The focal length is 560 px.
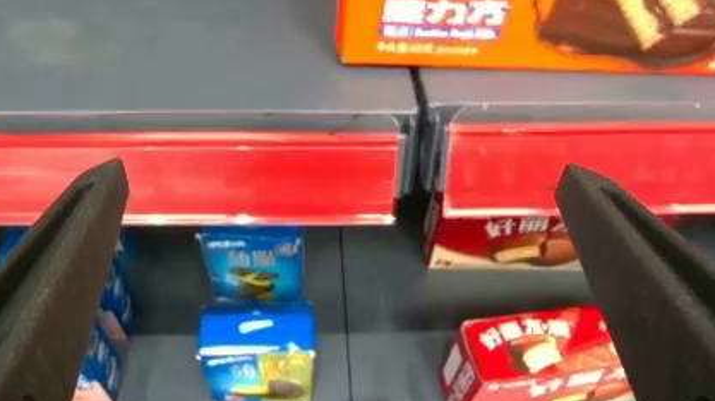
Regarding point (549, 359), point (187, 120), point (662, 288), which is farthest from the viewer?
point (549, 359)

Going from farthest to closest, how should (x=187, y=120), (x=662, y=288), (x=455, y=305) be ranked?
(x=455, y=305) > (x=187, y=120) > (x=662, y=288)

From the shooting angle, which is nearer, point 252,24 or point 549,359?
point 252,24

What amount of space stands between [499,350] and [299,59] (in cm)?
34.3

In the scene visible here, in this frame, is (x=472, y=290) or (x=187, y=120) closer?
(x=187, y=120)

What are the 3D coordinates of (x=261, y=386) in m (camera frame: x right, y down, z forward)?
(-0.089, 0.172, 0.511)

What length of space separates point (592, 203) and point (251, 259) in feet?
1.50

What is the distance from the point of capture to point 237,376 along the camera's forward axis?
492mm

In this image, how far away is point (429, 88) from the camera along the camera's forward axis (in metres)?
0.23

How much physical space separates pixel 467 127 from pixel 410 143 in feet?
0.07

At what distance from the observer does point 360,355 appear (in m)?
0.59

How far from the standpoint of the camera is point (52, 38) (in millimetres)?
247

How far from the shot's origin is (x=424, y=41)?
23.1cm

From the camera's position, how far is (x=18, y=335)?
0.07 m

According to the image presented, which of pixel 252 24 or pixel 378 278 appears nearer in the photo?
pixel 252 24

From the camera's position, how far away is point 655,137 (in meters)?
0.23

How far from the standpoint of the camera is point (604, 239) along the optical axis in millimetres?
109

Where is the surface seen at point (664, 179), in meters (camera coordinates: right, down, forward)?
(0.127, -0.009, 0.245)

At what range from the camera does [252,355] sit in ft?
1.52

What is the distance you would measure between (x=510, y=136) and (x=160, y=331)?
47.9 cm

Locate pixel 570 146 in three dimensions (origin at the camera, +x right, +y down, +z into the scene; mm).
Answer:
(85, -22, 233)

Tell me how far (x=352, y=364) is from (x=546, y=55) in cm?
42.1

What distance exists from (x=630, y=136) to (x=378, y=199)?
0.10 meters
